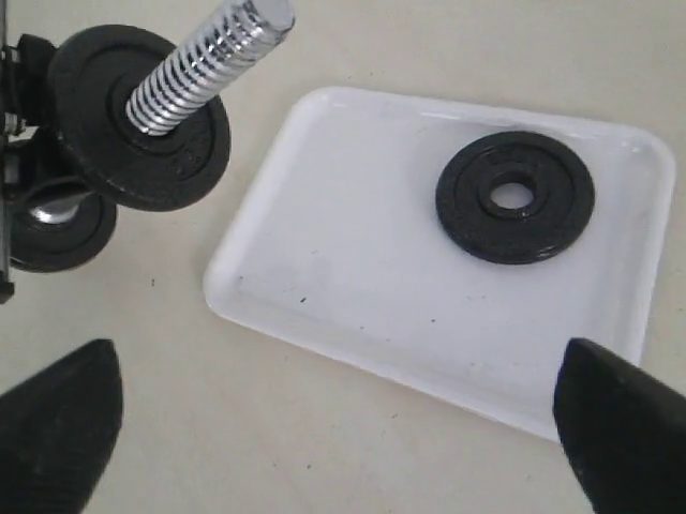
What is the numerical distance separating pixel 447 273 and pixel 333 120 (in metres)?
0.154

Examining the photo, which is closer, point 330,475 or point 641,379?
point 641,379

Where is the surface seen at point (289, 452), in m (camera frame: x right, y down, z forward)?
(-0.029, 0.121, 0.297)

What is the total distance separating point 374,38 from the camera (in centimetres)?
43.2

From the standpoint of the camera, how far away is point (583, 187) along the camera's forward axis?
1.007ft

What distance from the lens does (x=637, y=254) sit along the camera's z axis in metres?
0.295

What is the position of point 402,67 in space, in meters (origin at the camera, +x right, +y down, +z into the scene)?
(0.047, -0.130, 0.409)

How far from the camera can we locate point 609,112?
344mm

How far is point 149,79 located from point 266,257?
0.165 metres

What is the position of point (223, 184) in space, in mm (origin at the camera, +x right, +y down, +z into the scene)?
(-90, -39, 401)

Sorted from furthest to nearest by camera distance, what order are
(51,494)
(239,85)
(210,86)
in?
(239,85)
(210,86)
(51,494)

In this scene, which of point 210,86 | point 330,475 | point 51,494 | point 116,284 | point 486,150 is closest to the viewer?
point 51,494

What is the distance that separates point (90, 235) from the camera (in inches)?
11.98

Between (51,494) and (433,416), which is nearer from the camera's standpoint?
(51,494)

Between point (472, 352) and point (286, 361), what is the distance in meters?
0.110

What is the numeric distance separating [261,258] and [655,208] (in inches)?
9.56

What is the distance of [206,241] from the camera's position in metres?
0.381

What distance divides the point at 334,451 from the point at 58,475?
0.229 metres

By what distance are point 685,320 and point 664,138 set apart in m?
0.117

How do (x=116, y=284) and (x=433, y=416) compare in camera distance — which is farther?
(x=116, y=284)

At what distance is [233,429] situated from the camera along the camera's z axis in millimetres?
311

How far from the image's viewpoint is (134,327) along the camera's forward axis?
362 mm

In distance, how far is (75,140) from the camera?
0.219m
